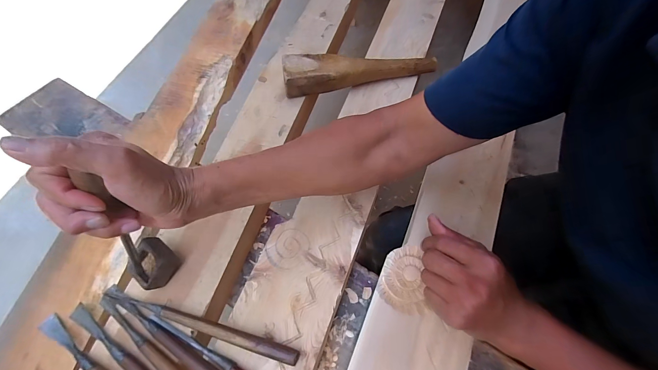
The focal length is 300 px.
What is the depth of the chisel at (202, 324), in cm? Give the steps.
Edge pixels: (107, 291), (298, 359)
Actual size: about 24.1 cm
Size in pixels = sqrt((298 - 107)^2 + (359 - 291)^2) = 203 px
Depth = focal length * actual size / size in pixels = 300 * 24.1 / 203 = 35.6 cm
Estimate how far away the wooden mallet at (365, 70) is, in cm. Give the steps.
Edge pixels: (283, 72), (436, 69)
Actual size: about 27.3 cm
Size in pixels = sqrt((436 - 283)^2 + (72 - 69)^2) = 153 px
Depth = focal length * actual size / size in pixels = 300 * 27.3 / 153 = 53.5 cm
